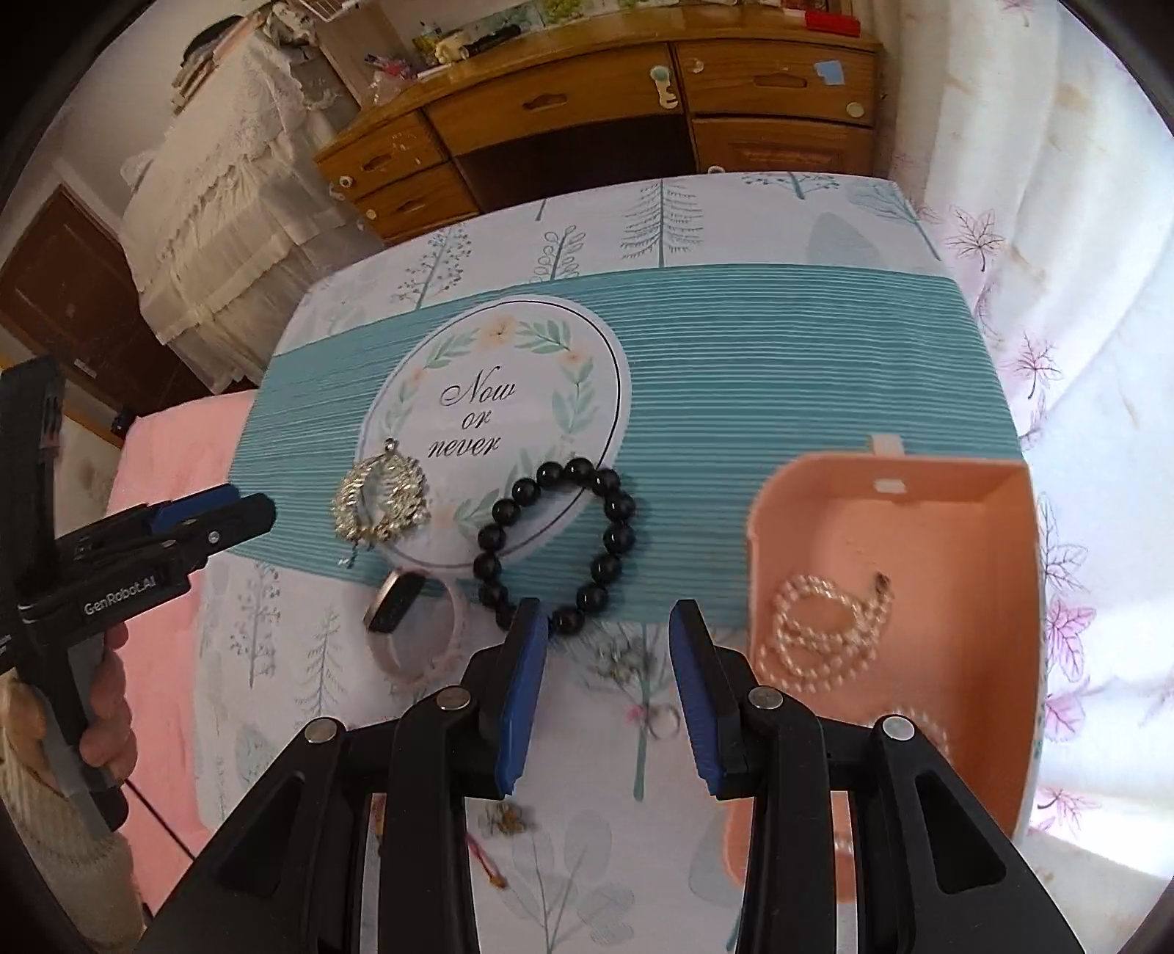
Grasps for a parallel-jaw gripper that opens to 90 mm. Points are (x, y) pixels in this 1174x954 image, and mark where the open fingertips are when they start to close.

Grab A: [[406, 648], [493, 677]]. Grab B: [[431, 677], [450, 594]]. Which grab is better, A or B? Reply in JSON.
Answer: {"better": "A", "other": "too_narrow"}

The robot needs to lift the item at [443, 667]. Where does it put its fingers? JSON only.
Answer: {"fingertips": [[427, 641], [485, 668]]}

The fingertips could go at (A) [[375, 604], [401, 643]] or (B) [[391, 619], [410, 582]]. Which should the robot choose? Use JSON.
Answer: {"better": "A", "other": "too_narrow"}

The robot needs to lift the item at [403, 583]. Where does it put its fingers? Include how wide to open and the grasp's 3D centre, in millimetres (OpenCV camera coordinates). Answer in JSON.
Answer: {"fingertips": [[366, 657], [447, 543]], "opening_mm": 89, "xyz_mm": [-117, 57, 237]}

